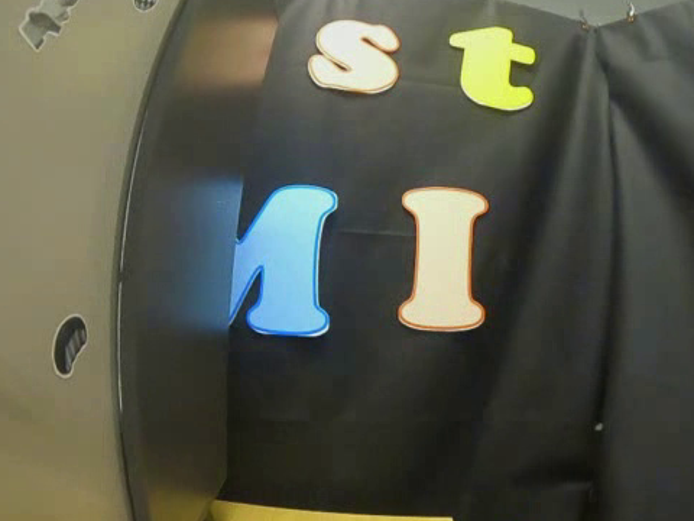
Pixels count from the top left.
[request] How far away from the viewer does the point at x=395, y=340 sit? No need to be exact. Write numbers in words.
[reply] Eighty-two centimetres.
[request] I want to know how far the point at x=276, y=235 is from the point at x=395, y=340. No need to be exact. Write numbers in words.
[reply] Thirty-one centimetres.
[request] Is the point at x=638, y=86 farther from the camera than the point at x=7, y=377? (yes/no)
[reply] Yes.
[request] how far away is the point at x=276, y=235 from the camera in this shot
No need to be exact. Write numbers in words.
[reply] Eighty-four centimetres.
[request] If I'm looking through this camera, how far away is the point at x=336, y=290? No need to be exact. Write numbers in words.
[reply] Eighty-three centimetres.
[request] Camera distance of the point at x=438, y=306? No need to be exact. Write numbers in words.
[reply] Eighty-three centimetres.
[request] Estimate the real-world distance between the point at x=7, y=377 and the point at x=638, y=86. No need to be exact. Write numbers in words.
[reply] One hundred sixteen centimetres.
